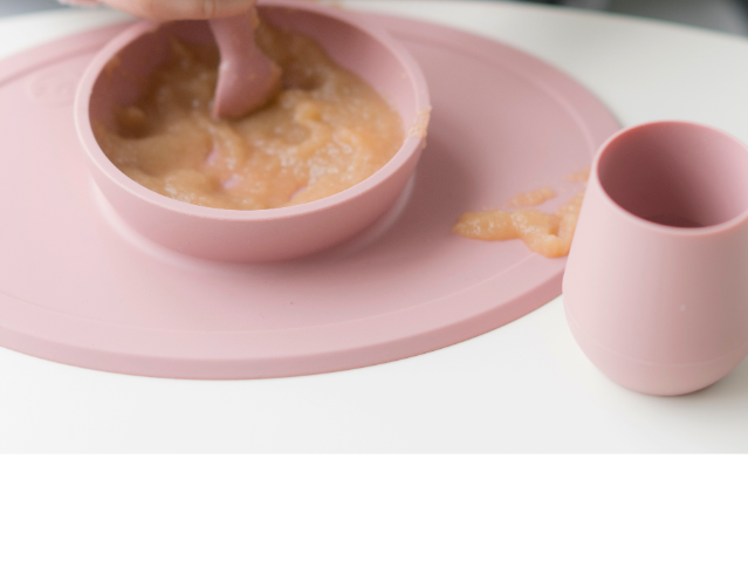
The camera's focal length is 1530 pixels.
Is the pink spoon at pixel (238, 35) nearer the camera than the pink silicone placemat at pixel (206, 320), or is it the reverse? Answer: The pink silicone placemat.
